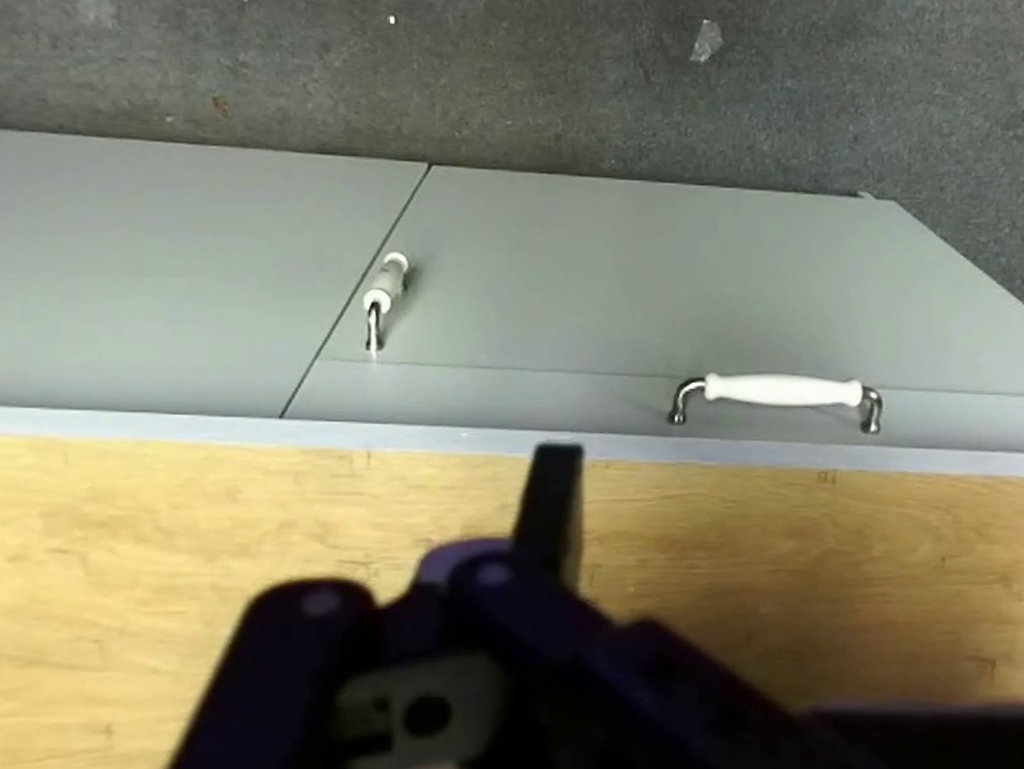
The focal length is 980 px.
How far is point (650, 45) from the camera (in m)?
1.24
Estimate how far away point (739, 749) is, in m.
0.09
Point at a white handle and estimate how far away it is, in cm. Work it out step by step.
Location: (784, 391)
Endpoints: (674, 396), (882, 406)
Size in the image = √((882 − 674)² + (406 − 396)²) = 208 px
Physical size ≈ 12.9 cm
Depth = focal length × physical size / size in the image = 980 × 12.9 / 208 = 60.8 cm
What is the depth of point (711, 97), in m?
1.28
